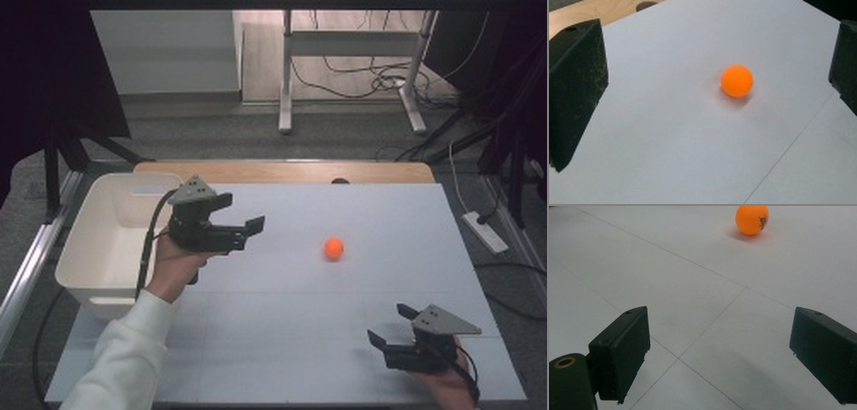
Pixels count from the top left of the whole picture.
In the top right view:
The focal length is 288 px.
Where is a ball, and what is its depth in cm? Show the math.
Location: (737, 81)
Edges: (737, 65), (737, 98)
Size in the image = 98 - 65 = 33 px
Real size: about 4.0 cm
Depth = focal length * real size / size in the image = 288 * 4.0 / 33 = 34.9 cm
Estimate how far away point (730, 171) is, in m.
0.296
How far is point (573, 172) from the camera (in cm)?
27.0
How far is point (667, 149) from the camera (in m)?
0.302
